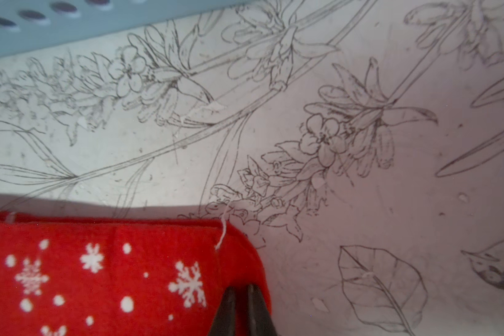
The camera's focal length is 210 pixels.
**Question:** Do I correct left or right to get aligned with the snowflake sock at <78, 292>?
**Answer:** left

